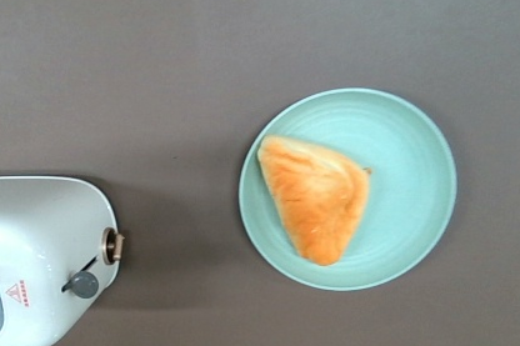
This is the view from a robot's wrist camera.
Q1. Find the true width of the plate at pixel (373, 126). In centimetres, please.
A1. 20.4 centimetres.

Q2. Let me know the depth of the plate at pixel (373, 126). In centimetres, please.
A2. 45.3 centimetres.

